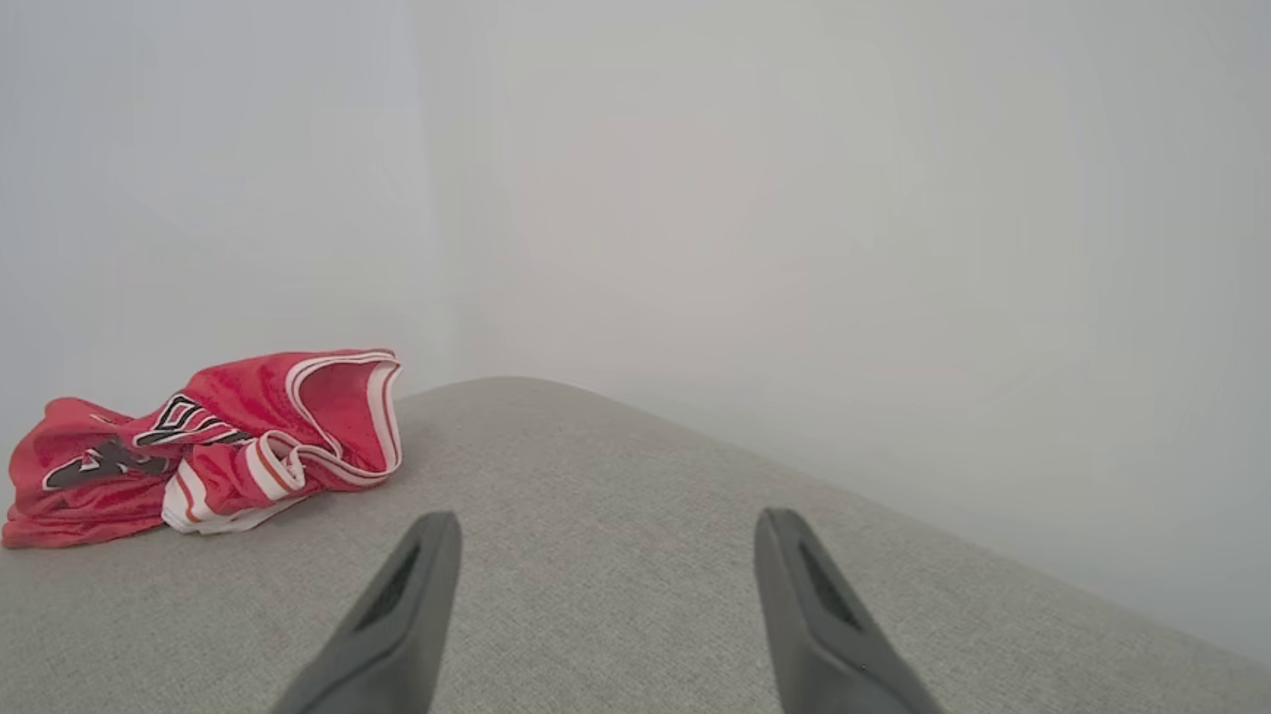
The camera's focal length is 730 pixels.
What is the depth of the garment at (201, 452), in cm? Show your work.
Real size ~ 22.4 cm
Edges: (17, 490), (394, 414)
Size in the image = sqrt((394 - 17)**2 + (490 - 414)**2) = 385 px
Distance = focal length * real size / size in the image = 730 * 22.4 / 385 = 42.5 cm
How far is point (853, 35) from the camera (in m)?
0.505
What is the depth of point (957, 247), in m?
0.503
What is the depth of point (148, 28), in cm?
72.6
